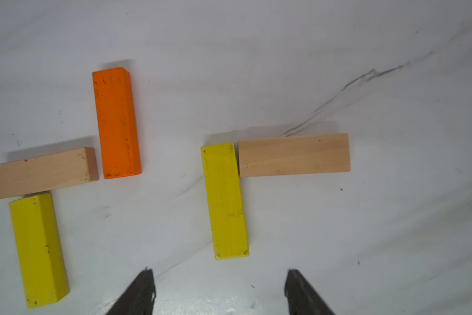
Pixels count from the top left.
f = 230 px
- Which direction, left or right, aligns the end effector with the yellow block at <32, 210>? Format: JSON
- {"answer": "left"}
- From the wrist camera, does the orange block at <113, 94> show up left or right of the gripper? Format: JSON
- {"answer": "left"}
- With 8 inches more along my pointing direction, would I still be short of the beige plank at <299, 155>? Format: JSON
- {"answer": false}
- Would lining up on the beige plank at <299, 155> mean heading right? Format: JSON
- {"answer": true}
- How far is it, along the gripper's heading, from the fingertips to the orange block at <113, 94>? In inches, please. Format: JSON
- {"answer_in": 5.3}
